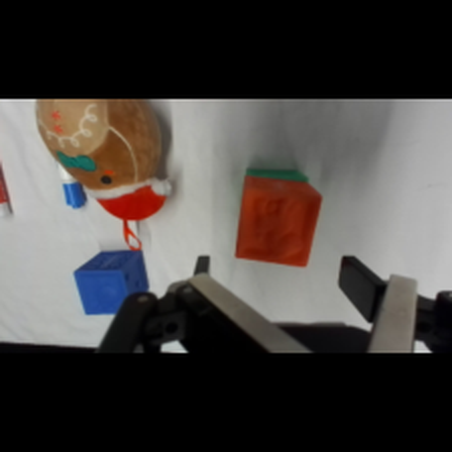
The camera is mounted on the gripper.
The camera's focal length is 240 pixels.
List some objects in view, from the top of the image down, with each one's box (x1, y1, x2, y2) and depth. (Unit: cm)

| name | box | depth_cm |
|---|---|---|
| brown plush toy | [36, 99, 172, 230] | 19.0 |
| red marker | [0, 165, 10, 218] | 28.5 |
| blue marker | [59, 165, 87, 210] | 27.0 |
| green block | [246, 170, 309, 182] | 22.6 |
| red block | [236, 176, 323, 266] | 17.1 |
| blue cube | [75, 250, 149, 315] | 25.9 |

